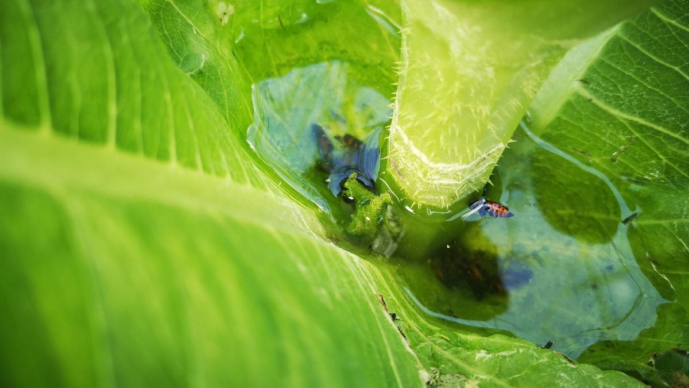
[request] quick q: the point at (345, 56) farther from cam than the point at (453, 77)?
[reply] Yes
[request] How far back from the lens is the insect on water at pixel (488, 209)?
[reply] 96 mm
[request] Estimate the distance that separates the submerged algae clump at pixel (366, 210) and the insect on water at pixel (488, 209).
[reply] 22 mm
[request] Tell me the distance between the point at (453, 77) and the point at (345, 56).
[reply] 40 mm
[request] I want to know how far the submerged algae clump is from the camera.
[reply] 90 mm
[request] Where along the depth axis is the point at (685, 33), counting from the camera?
[reply] 82 mm
